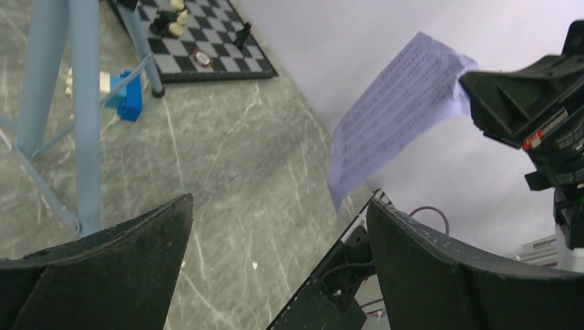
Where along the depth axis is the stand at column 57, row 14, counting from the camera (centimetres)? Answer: It's roughly 18.1 cm from the lens.
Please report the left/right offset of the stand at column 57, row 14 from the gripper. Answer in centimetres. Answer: Maybe 13.9 cm to the left.
